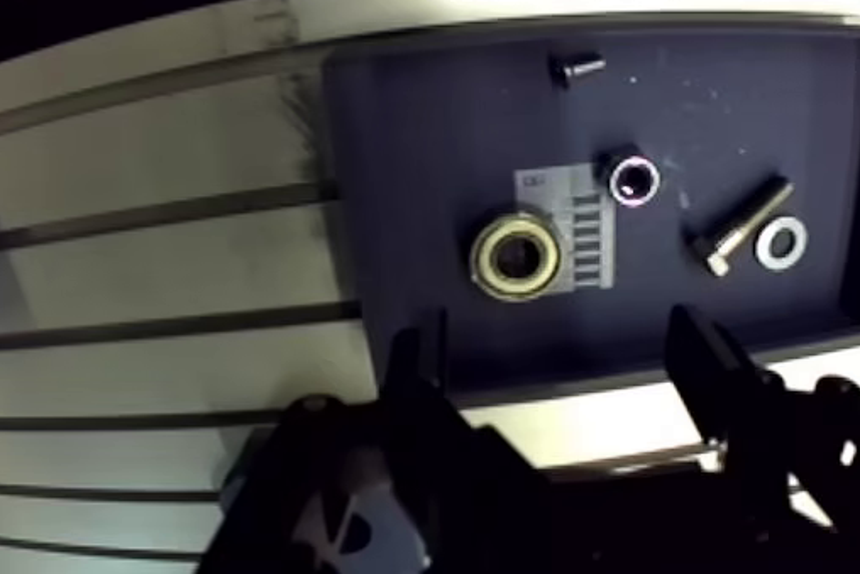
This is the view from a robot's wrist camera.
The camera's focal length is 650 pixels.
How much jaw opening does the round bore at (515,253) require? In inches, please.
1.2 in.
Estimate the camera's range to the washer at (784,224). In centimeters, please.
23.3 cm.
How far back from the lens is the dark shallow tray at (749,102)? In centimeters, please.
21.5 cm.
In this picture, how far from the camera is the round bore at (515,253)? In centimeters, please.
23.6 cm.
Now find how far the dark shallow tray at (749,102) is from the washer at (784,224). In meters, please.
0.053 m.
